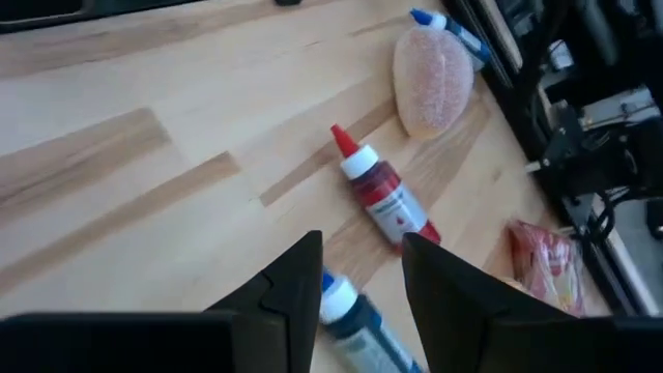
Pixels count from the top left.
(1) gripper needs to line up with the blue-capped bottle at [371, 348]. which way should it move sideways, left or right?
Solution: right
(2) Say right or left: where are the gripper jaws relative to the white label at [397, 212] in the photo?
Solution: left
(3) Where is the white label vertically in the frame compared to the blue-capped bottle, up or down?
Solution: up
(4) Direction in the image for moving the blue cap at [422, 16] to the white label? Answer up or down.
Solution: down
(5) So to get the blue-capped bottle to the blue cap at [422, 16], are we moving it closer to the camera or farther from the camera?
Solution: farther
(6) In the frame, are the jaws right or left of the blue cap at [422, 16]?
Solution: left
